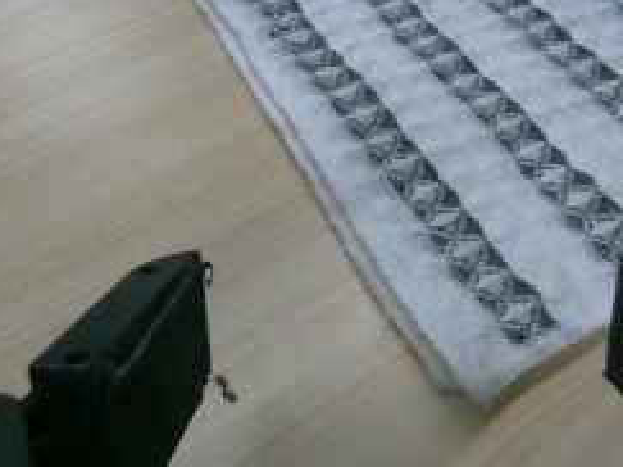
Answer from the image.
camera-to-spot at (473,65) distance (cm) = 17.7
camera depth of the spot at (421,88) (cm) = 17.3
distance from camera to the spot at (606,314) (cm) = 13.0
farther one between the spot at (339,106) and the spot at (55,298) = spot at (339,106)
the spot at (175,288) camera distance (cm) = 8.8
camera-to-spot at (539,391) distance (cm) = 12.4
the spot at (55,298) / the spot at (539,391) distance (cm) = 12.1
